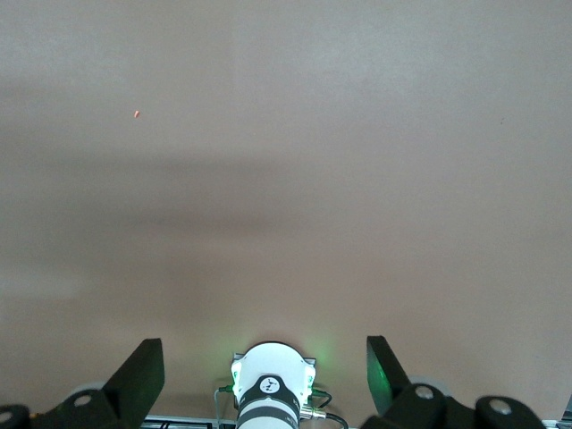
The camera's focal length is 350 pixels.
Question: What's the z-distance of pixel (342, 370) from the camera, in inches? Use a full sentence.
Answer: From where the picture was taken, pixel (342, 370) is about 31 inches away.

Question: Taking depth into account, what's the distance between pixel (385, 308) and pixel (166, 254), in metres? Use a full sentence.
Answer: The distance from pixel (385, 308) to pixel (166, 254) is 0.48 metres.

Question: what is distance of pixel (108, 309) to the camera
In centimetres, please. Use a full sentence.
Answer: The z-distance from the camera to pixel (108, 309) is 77 centimetres.

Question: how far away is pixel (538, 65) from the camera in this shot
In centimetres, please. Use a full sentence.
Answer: Measured from the camera, pixel (538, 65) is 57 centimetres away.

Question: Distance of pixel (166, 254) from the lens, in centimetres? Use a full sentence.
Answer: The z-distance from the camera to pixel (166, 254) is 72 centimetres.

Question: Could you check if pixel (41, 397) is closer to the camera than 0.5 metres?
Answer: No.

